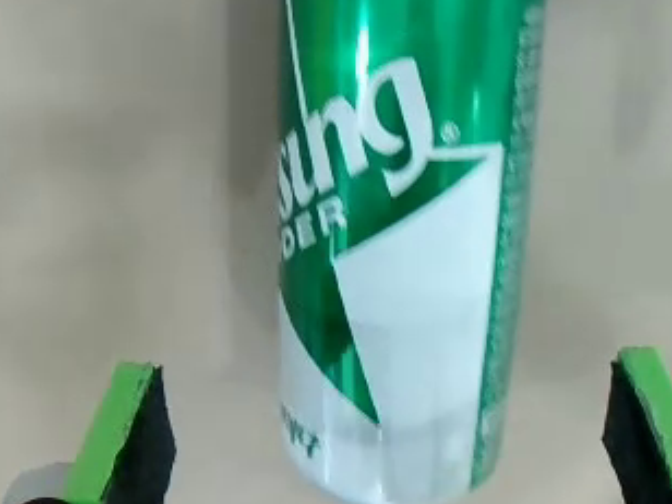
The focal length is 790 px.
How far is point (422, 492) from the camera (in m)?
0.156
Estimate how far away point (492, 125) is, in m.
0.136
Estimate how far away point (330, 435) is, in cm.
15.5
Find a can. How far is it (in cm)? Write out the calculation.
Location: (402, 212)
Edge pixels: (277, 181), (528, 186)
Apparent size = √((528 - 277)² + (186 - 181)²) = 251 px
Real size ≈ 4.7 cm
Distance from the camera = focal length × real size / apparent size = 790 × 4.7 / 251 = 14.8 cm
